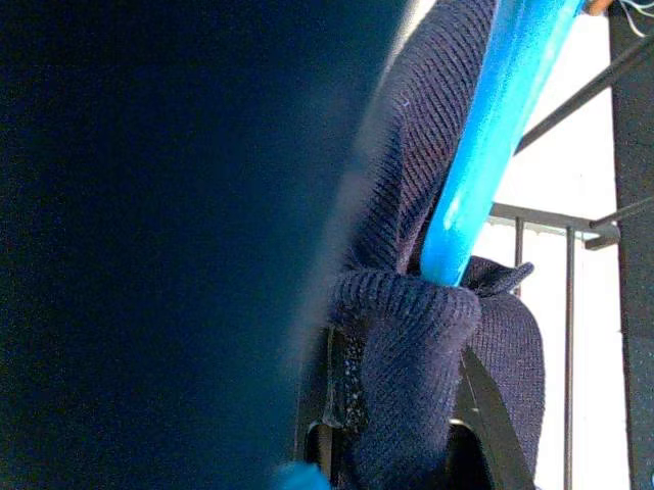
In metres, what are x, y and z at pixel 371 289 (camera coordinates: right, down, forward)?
(0.007, 0.007, 0.060)

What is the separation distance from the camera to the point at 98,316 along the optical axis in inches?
2.75

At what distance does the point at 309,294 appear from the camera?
0.077 m

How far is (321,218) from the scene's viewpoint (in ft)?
0.243

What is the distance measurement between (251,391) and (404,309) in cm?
3.5

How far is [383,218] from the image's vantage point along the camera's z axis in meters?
0.073

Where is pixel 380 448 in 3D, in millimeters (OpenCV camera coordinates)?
(9, 33, 65)

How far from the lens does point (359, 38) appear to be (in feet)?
0.228

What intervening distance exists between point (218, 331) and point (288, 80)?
45mm

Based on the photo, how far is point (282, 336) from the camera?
77mm

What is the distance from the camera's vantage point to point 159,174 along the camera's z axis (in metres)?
0.069

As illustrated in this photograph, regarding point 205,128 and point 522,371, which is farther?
point 522,371

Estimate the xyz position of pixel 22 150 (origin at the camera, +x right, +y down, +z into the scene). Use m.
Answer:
(-0.049, -0.015, 0.067)

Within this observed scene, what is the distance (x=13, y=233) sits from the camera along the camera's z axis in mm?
68

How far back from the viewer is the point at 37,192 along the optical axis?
0.223 feet

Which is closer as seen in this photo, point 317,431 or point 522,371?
point 317,431

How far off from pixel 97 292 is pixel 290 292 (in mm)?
33

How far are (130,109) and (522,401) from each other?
121 millimetres

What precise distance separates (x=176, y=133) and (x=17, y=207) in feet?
0.094

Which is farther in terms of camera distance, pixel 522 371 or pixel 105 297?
pixel 522 371
